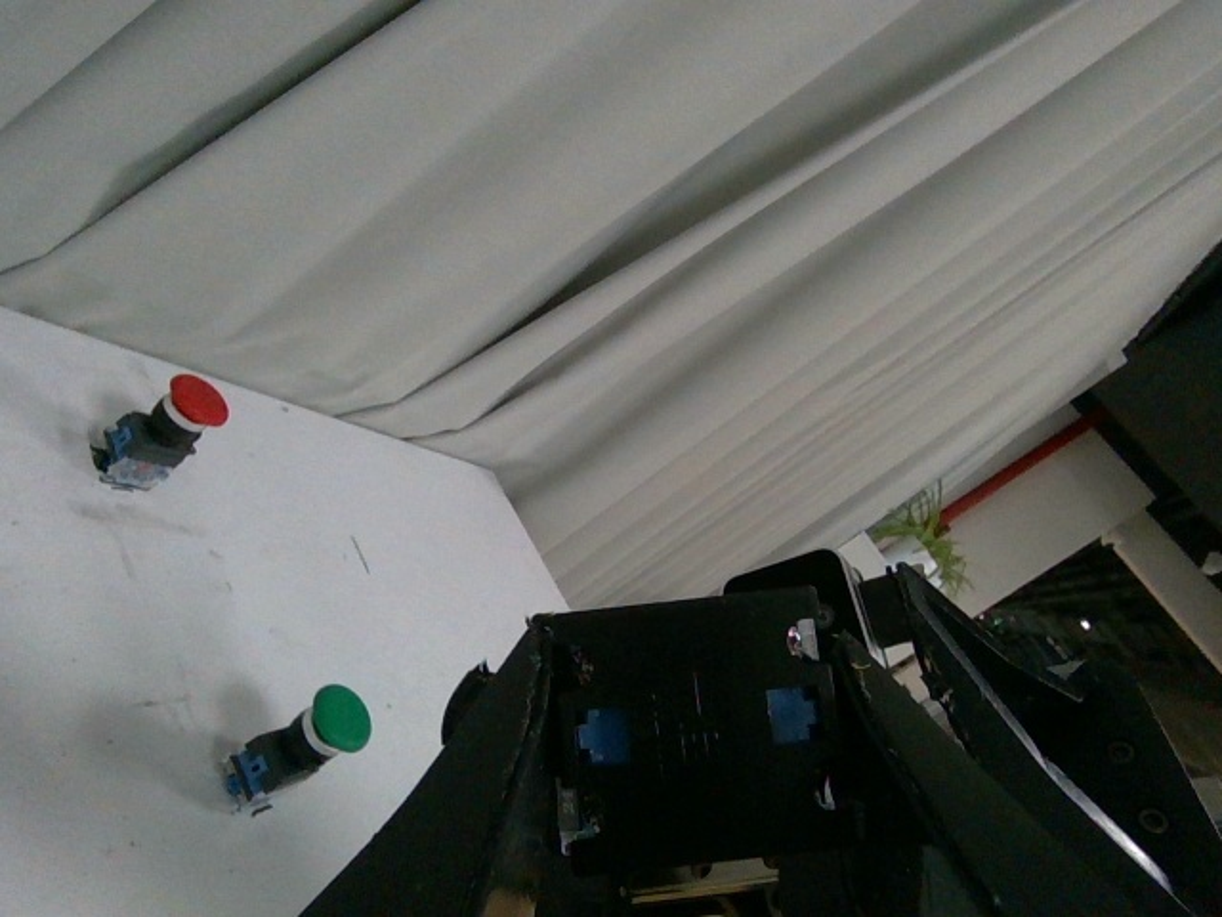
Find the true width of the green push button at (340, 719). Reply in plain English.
Close to 3.7 cm.

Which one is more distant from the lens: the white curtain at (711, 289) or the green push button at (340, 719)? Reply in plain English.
My answer is the white curtain.

